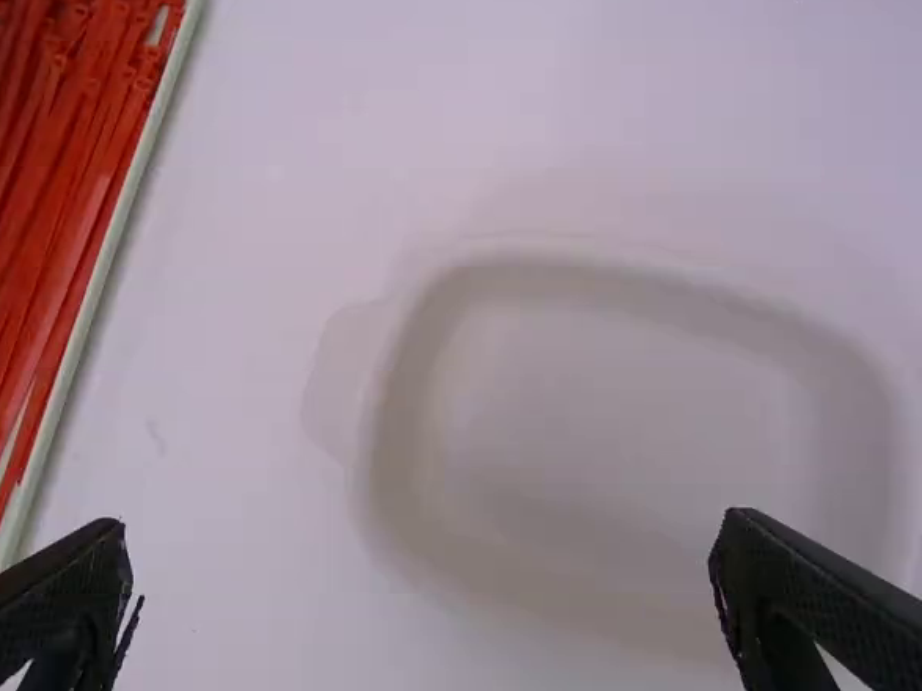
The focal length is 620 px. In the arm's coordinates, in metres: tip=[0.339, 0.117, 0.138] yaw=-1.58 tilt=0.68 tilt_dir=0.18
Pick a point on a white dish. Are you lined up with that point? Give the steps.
White dish: at (624, 427)
Going straight down, the gripper lands at: (488, 492)
Offset right in the picture ≈ 0.057 m
Offset up in the picture ≈ 0.027 m
Picture right, in the arm's axes = (cos(yaw), sin(yaw)) = (cos(-1.58), sin(-1.58)) = (-0.009, -1.000)
Picture up, in the arm's axes = (-sin(yaw), cos(yaw)) = (1.000, -0.009)
Move = offset right * picture right + offset up * picture up = 0.057 * (-0.009, -1.000) + 0.027 * (1.000, -0.009) = (0.026, -0.057) m
Goal = tip + move = (0.339, 0.117) + (0.026, -0.057) = (0.365, 0.060) m
Length of the move = sqrt(0.026^2 + (-0.057)^2) = 0.063 m
Lined up (within 0.02 m)? 0.063 >= 0.02, so no
